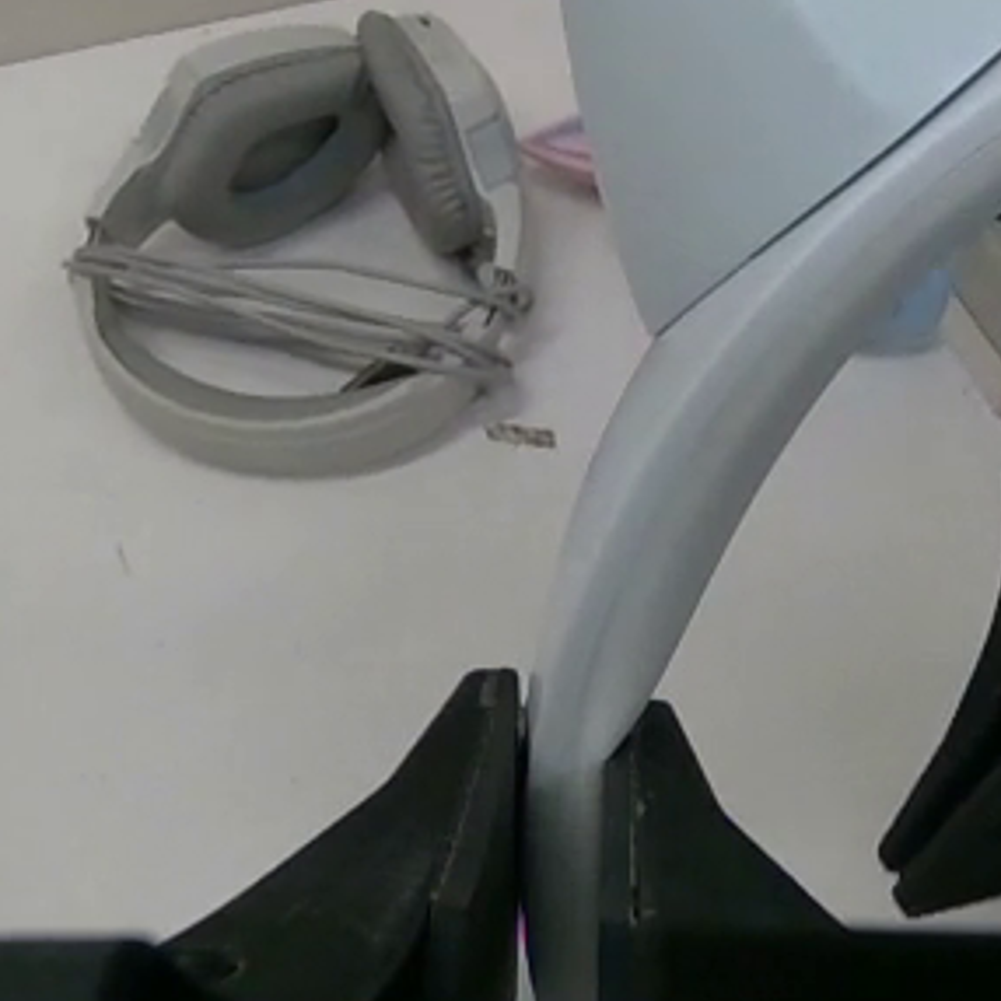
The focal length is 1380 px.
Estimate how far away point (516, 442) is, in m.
0.603
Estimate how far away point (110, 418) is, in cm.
59.7
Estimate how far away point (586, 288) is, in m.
0.650
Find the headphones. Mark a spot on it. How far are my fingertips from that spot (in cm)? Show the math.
Where the fingertips would meet: pixel (570, 716), depth ≈ 14.9 cm
Headphones: pixel (264, 127), depth ≈ 59.1 cm
Ahead = object depth − fingertip depth = 59.1 − 14.9 = 44.2 cm
Right of the fingertips ≈ -15.0 cm
Down from the fingertips ≈ -20.4 cm
Straight-line distance = √(ahead² + right² + down²) = √(44.2² + (-15.0)² + (-20.4)²) = 50.9 cm
